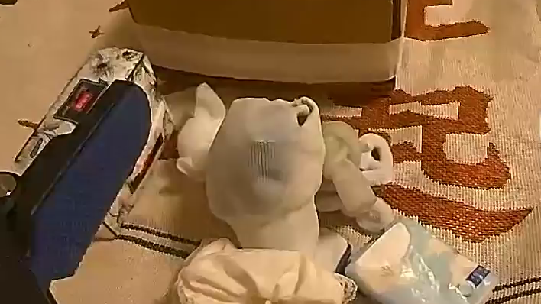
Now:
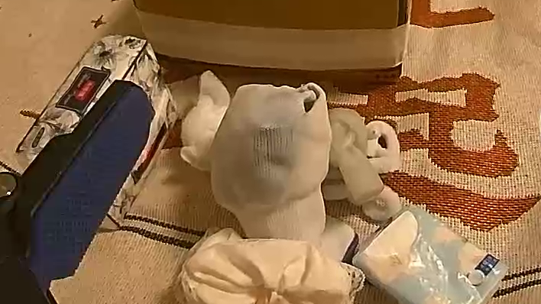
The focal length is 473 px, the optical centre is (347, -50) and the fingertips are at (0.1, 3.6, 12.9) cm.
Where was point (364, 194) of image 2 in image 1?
[358, 206]
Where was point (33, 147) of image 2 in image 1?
[31, 155]
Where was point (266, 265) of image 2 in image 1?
[261, 275]
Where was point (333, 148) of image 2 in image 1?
[327, 161]
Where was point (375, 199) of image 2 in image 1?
[368, 211]
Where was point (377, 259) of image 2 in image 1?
[369, 269]
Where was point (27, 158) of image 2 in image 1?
[26, 163]
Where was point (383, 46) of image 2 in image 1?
[378, 60]
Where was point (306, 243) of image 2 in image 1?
[299, 253]
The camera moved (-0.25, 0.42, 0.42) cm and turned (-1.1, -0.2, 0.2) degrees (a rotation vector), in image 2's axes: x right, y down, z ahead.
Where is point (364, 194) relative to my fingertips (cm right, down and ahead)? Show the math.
Match in image 1: (358, 206)
Lens distortion: too large to triangulate
Estimated depth: about 24.6 cm
Right of the camera: about 1.0 cm
Down from the camera: about 14.1 cm
Offset = (right, down, depth) - fingertips = (1.0, 14.1, 24.6) - (0.1, 3.6, 12.9) = (0.9, 10.5, 11.7) cm
Is that point where the fingertips would close? no
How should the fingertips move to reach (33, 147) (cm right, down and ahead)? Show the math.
Match in image 1: (31, 155)
Lens distortion: too large to triangulate
Estimated depth: about 21.6 cm
Right of the camera: about -18.6 cm
Down from the camera: about 11.7 cm
Offset = (right, down, depth) - fingertips = (-18.6, 11.7, 21.6) - (0.1, 3.6, 12.9) = (-18.7, 8.1, 8.7) cm
Is that point where the fingertips would close? no
